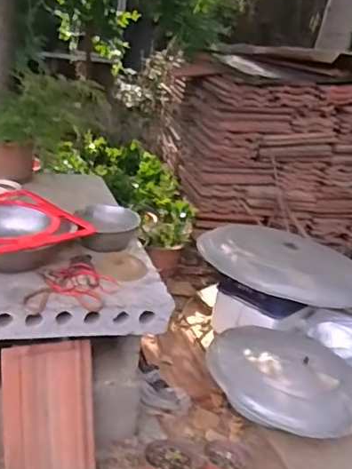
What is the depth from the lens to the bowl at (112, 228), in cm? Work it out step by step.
Edges: (76, 215), (139, 215)
True size parallel to the image plane: about 16.5 cm
Apparent size = 139 - 76 = 63 px
Focal length: about 540 px
Depth = focal length * true size / apparent size = 540 * 16.5 / 63 = 141.4 cm
